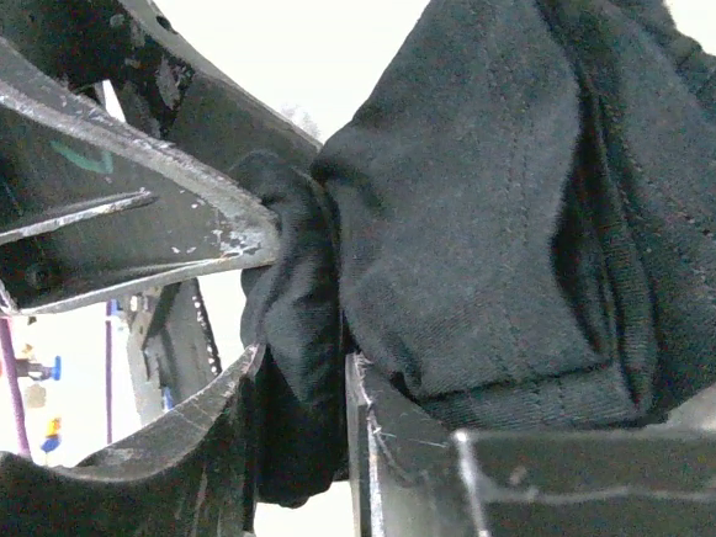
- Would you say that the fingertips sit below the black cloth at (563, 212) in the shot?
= yes
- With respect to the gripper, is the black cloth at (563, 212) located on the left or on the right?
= right
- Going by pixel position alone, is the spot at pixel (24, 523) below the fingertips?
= yes
